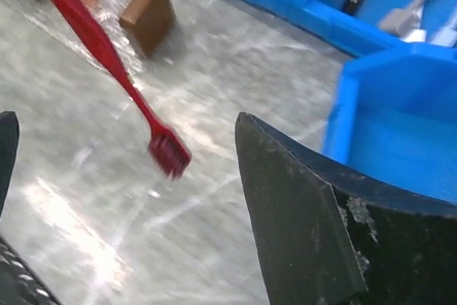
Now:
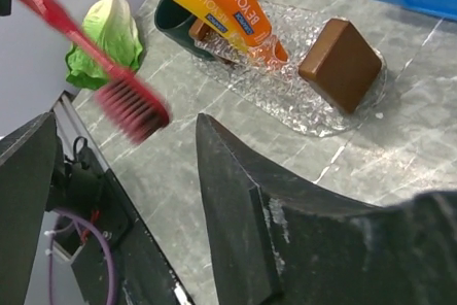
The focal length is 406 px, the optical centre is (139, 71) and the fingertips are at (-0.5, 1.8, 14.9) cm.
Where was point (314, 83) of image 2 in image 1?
[131, 32]
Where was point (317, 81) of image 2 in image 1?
[134, 31]
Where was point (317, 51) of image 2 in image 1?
[137, 3]
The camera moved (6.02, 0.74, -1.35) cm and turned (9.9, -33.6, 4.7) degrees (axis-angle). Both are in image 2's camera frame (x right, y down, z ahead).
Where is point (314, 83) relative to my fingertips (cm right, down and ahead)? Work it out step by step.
Match in image 1: (131, 32)
Lens distortion: small
Corrected for the turn = (131, 32) rotated by (-9.9, 33.6, -4.7) degrees = (397, 93)
Disparity in x = 397 - 314 = 83 px
Pixels from centre = 397 - 139 = 258 px
Depth = (focal length * move right - pixels from centre * move ahead) / disparity = (406 * 6.02 - 258 * (-1.35)) / 83 = (2444.12 - (-348.3)) / 83 = 2792.42 / 83 = 33.6 cm
Right of the camera = (x - centre x) * depth / focal length = (314 - 139) * 33.6 / 406 = 14.5 cm
Down from the camera = (y - centre y) * depth / focal length = (83 - 71) * 33.6 / 406 = 1.0 cm
Offset = (right, down, depth) - fingertips = (14.5, 1.0, 33.6) - (-0.5, 1.8, 14.9) = (15.0, -0.8, 18.7) cm
Between the fingers? no
